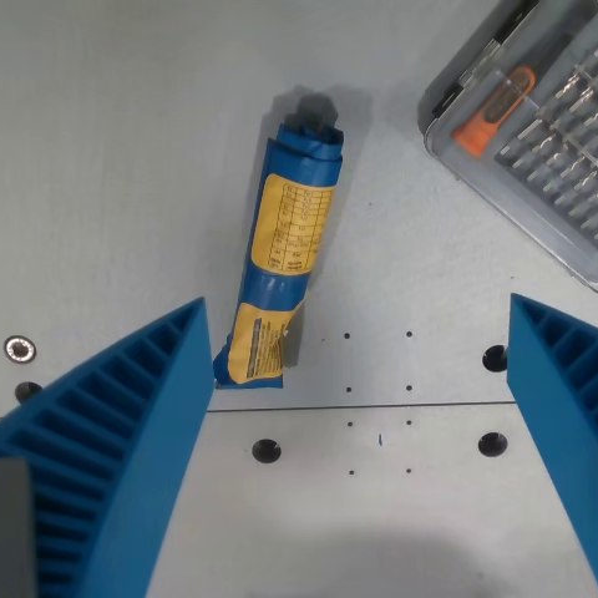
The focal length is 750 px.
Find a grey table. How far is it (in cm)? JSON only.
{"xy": [87, 150], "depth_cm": 38.4}
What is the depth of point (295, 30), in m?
0.36
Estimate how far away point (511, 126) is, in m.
0.37
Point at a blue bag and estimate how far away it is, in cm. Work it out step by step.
Location: (284, 249)
Edges: (247, 386), (315, 113)
Size in the image = sqrt((315 - 247)^2 + (386 - 113)^2) = 281 px
True size: about 14.9 cm
Distance = focal length * true size / size in the image = 750 * 14.9 / 281 = 39.8 cm
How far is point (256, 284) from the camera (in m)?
0.38
